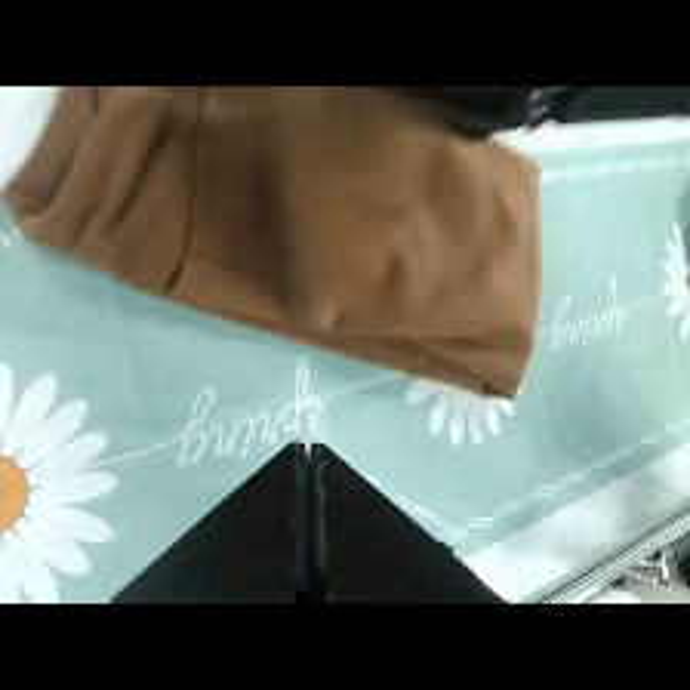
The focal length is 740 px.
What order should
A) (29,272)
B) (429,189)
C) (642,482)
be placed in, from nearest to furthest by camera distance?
(29,272) → (429,189) → (642,482)

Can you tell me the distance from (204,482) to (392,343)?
148mm

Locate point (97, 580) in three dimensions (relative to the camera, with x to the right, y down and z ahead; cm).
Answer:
(-10.7, 10.7, 35.2)

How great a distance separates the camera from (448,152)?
1.542 ft

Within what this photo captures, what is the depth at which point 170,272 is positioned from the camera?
382 mm

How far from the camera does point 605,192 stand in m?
0.598

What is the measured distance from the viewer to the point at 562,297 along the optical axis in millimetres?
560

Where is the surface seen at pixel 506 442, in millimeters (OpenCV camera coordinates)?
(129, 59, 517)

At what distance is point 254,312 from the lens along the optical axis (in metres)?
0.408

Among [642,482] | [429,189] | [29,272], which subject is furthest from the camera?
[642,482]

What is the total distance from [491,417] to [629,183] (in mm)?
258

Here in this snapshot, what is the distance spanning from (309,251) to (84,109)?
13.5 cm

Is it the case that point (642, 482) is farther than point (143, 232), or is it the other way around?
point (642, 482)

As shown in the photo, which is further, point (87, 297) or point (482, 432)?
point (482, 432)

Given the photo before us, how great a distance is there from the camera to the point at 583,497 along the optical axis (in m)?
0.561

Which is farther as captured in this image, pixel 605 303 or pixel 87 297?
pixel 605 303

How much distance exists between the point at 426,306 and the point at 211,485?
16.7 cm

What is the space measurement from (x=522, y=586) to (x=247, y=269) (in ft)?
0.980

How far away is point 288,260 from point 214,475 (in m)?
0.123

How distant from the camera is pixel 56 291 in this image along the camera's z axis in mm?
353

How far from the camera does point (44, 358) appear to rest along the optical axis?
1.139 feet

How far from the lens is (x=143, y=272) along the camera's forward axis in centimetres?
37.5

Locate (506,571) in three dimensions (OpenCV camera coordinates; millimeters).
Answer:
(128, 148, 509)
